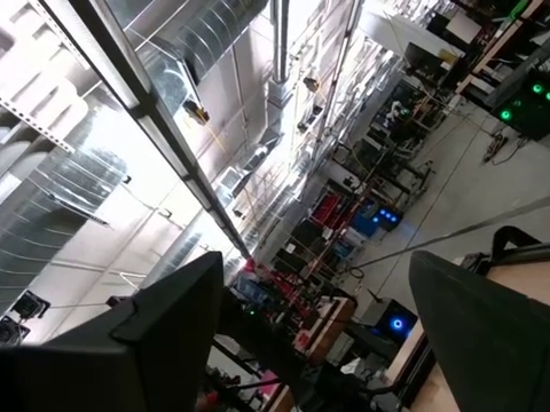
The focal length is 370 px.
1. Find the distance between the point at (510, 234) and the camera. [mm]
652 millimetres.
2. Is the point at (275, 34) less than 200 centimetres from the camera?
No.
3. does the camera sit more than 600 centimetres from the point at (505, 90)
No.
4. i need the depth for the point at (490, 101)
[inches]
134.3 inches.
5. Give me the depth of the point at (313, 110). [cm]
559.4 centimetres.
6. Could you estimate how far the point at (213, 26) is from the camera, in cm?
279.0 centimetres.
